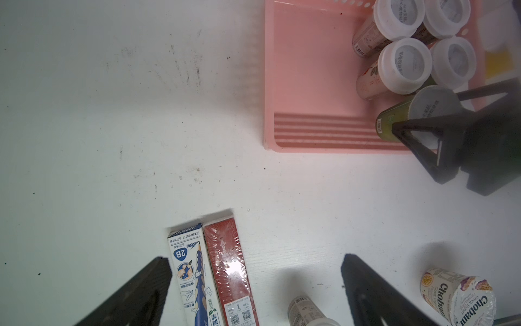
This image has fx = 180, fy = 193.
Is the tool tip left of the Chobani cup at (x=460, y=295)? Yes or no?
Yes
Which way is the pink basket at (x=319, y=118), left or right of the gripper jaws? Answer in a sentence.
Relative to my fingers, the pink basket at (x=319, y=118) is on my right.
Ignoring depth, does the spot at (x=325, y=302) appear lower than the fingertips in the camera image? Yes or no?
Yes.
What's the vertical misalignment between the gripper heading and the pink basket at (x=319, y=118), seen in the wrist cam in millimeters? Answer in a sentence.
The up/down offset of the pink basket at (x=319, y=118) from the tool axis, in the gripper frame, is 7 mm up.
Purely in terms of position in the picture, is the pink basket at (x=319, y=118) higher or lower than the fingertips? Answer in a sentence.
In the picture, the pink basket at (x=319, y=118) appears higher than the fingertips.
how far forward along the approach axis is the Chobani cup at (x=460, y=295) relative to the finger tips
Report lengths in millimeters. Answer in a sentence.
In the gripper's forward direction, the gap from the tips to the Chobani cup at (x=460, y=295) measures 104 mm.
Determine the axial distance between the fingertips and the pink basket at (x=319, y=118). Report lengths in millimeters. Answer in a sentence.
Projected onto the approach axis, the distance from the fingertips to the pink basket at (x=319, y=118) comes to 248 mm.
